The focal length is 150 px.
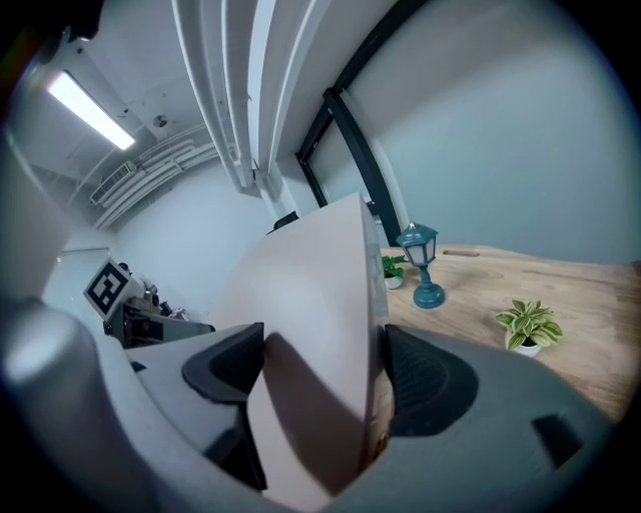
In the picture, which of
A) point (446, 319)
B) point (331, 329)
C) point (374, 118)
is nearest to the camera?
point (331, 329)

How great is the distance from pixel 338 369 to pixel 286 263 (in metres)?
0.09

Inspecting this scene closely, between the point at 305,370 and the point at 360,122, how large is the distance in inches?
46.50

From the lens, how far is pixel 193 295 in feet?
6.88

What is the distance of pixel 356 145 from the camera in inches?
32.61

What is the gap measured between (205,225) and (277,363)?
9.347 ft

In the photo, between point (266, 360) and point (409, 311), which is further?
point (409, 311)

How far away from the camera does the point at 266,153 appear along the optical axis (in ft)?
5.35

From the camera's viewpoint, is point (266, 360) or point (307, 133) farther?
point (307, 133)

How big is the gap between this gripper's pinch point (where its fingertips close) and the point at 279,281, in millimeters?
41

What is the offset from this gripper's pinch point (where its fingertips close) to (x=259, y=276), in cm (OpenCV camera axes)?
(-5.2, -2.9, 2.9)

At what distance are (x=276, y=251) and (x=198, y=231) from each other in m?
2.82

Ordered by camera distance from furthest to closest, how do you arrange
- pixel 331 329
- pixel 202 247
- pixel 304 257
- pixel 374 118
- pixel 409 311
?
pixel 202 247 → pixel 374 118 → pixel 409 311 → pixel 304 257 → pixel 331 329

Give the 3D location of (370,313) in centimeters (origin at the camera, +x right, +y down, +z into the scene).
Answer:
(2.5, 3.2, 7.3)

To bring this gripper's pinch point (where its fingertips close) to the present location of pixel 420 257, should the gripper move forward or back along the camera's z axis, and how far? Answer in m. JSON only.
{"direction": "forward", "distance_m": 0.151}

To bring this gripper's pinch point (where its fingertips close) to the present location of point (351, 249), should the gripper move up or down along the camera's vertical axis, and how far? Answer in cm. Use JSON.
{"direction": "up", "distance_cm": 5.4}

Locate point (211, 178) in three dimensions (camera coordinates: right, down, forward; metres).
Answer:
(-1.895, -1.239, 2.095)

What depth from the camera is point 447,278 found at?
1.065 ft

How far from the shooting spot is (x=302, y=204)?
1.67m

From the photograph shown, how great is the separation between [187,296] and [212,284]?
54.7 centimetres

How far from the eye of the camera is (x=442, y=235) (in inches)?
29.17

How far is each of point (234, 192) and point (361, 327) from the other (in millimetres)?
2856

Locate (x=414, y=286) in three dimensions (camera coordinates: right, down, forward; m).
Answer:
(0.250, 0.096, 0.367)

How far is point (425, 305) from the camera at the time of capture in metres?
0.28

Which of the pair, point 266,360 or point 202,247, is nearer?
point 266,360

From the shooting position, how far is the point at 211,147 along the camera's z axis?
1.72m

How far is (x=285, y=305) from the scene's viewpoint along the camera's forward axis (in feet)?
0.33
